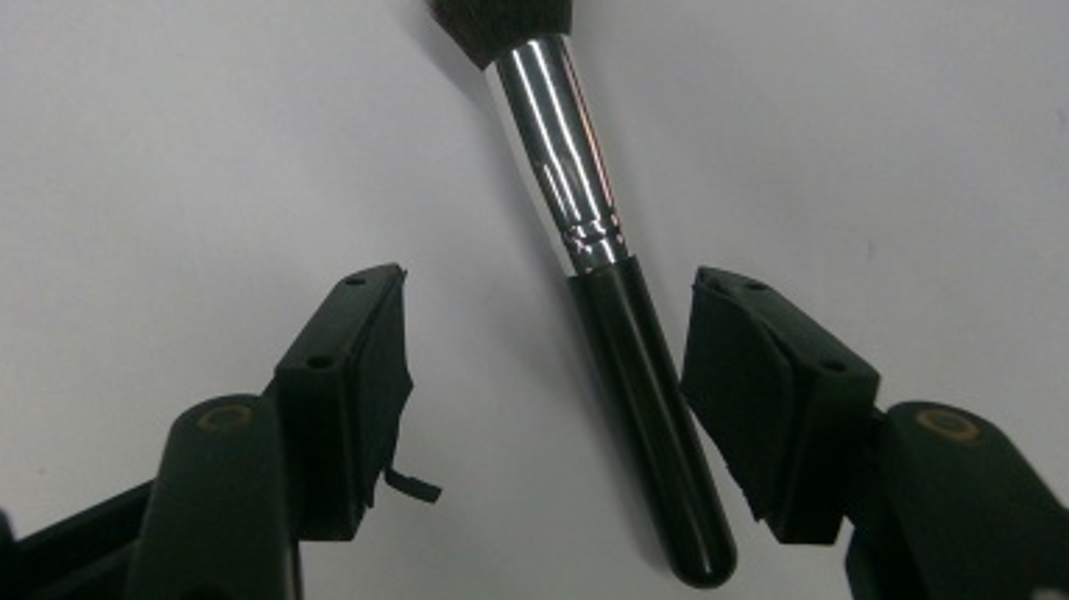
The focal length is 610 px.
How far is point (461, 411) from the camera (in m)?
0.151
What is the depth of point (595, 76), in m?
0.147
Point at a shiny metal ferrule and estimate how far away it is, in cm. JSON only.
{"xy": [531, 73], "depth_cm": 12.7}
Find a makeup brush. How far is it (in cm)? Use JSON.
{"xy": [501, 4], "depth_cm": 12.3}
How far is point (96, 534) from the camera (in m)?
0.064
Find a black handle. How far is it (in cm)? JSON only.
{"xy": [629, 347], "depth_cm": 13.3}
